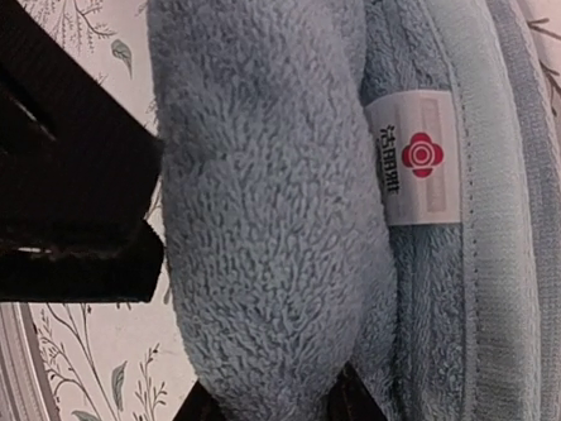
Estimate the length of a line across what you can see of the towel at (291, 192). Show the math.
Physical size ≈ 4.3 cm
Endpoints: (163, 208), (377, 183)
Apparent size = √((377 - 163)² + (208 - 183)²) = 215 px
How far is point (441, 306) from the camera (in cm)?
8.7
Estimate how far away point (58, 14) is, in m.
0.262
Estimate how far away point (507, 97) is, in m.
0.084
